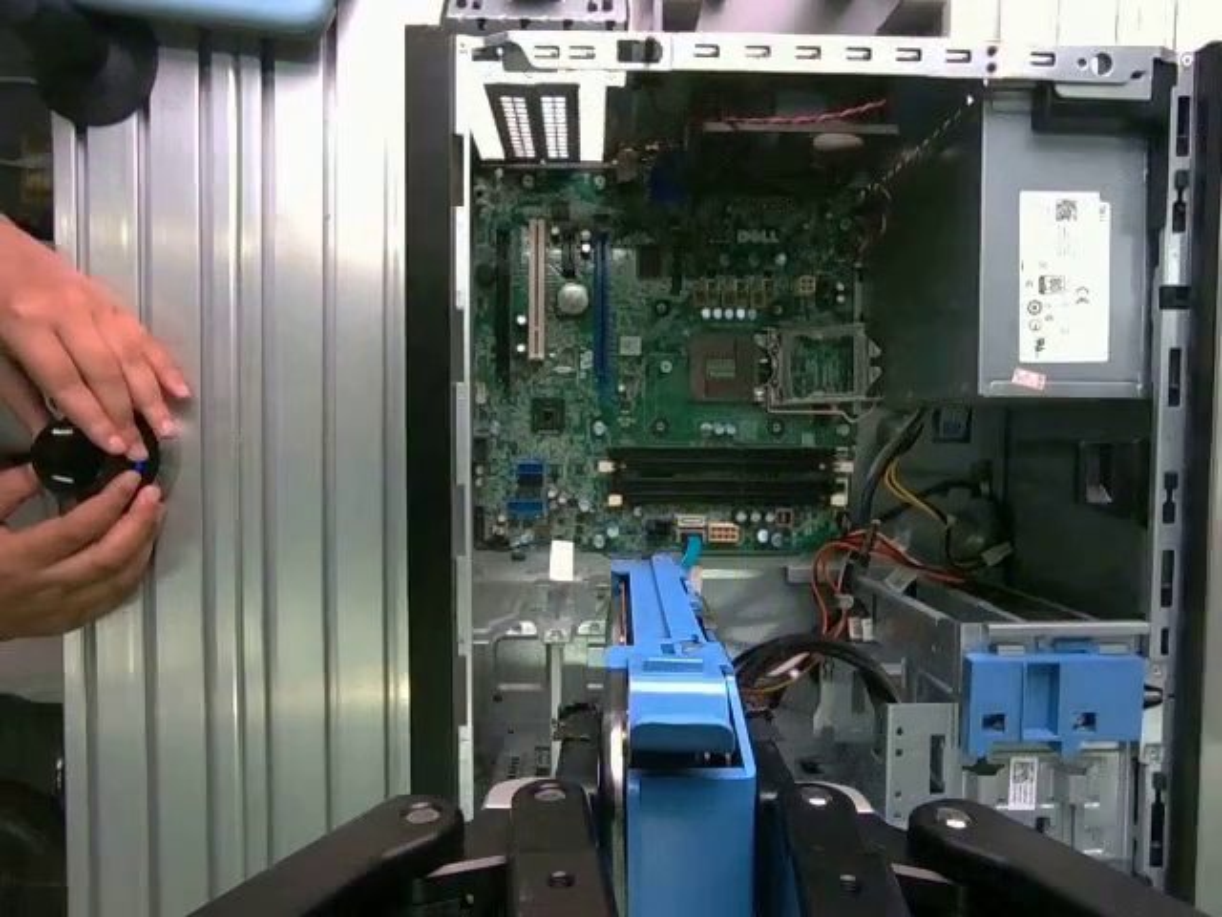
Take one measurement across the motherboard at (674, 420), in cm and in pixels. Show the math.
Actual size ≈ 21.7 cm
Opposite edges: (674, 203), (674, 545)
Apparent size = 545 − 203 = 342 px
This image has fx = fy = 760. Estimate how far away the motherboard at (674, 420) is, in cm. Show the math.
Distance = focal length × actual size ÷ apparent size = 760 × 21.7 ÷ 342 = 48.2 cm
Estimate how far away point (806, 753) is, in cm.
50.7
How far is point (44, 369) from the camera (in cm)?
42.5
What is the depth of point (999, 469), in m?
0.50
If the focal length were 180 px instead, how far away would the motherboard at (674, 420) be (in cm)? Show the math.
Distance = focal length × actual size ÷ apparent size = 180 × 21.7 ÷ 342 = 11.4 cm
